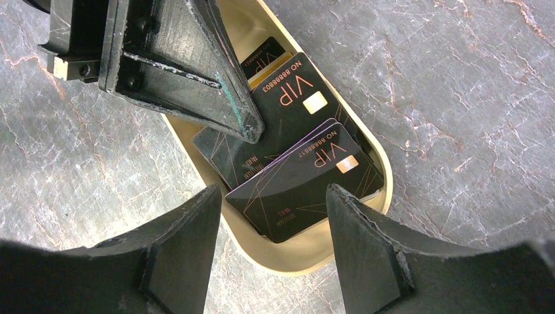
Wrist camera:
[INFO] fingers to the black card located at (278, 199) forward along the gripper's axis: 0.3 inches
